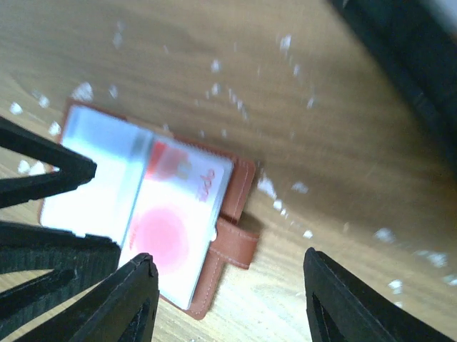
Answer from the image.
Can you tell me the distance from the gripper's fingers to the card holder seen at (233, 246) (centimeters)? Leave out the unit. 6.3
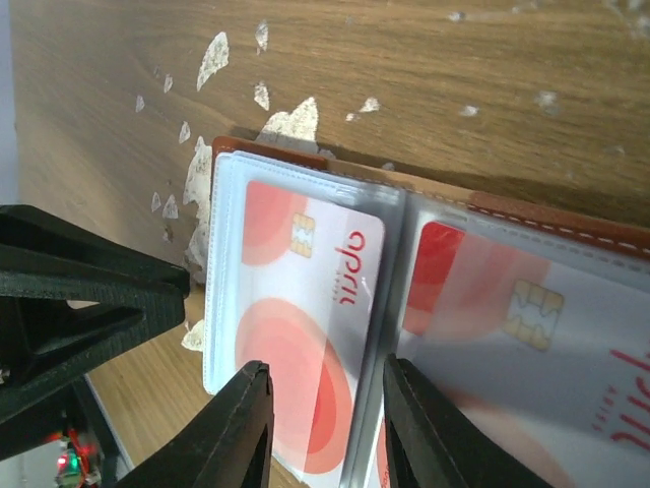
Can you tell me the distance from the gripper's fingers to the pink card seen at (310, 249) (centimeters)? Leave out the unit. 3.5
